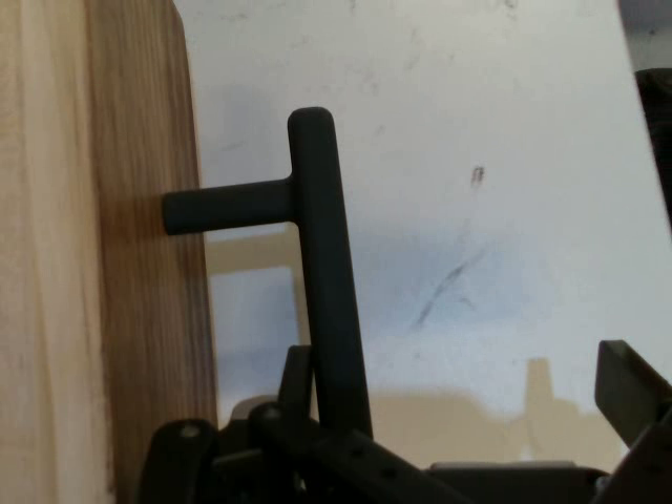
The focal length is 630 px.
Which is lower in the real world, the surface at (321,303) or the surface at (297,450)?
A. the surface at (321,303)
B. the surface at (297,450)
A. the surface at (321,303)
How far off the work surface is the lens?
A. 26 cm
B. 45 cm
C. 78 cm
A. 26 cm
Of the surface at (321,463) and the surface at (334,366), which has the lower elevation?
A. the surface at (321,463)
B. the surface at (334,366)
B. the surface at (334,366)
